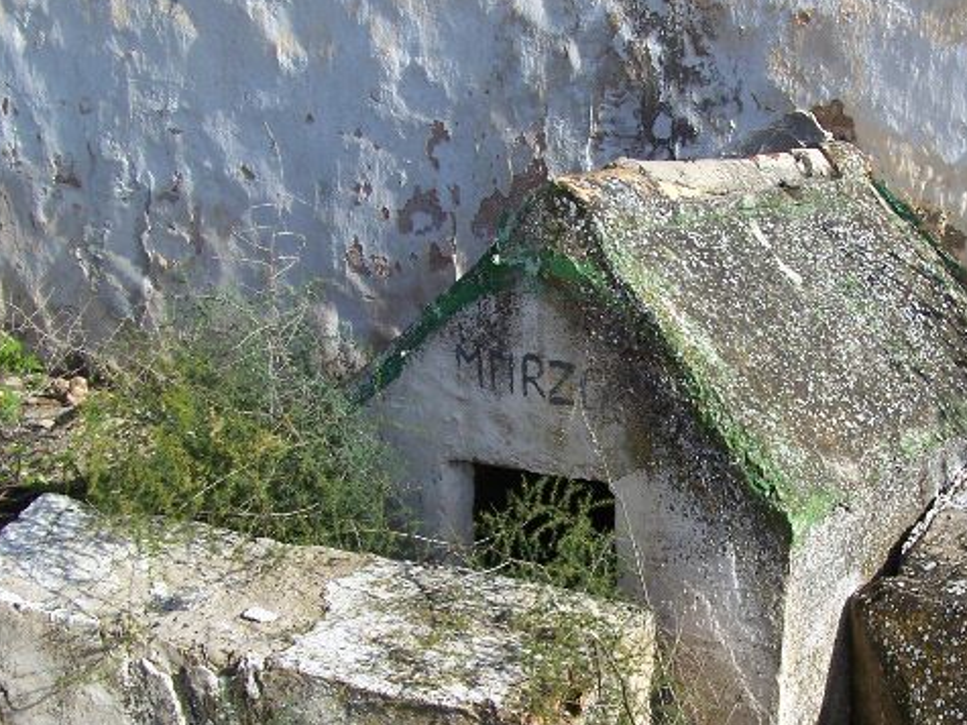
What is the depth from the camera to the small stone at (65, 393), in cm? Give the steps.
Opposite edges: (47, 391), (89, 391)
True span parallel to the image plane ≈ 17.4 cm
Span in the image = 89 - 47 = 42 px
Focal length ≈ 1320 px
Depth = focal length × true span / span in the image = 1320 × 17.4 / 42 = 546.9 cm
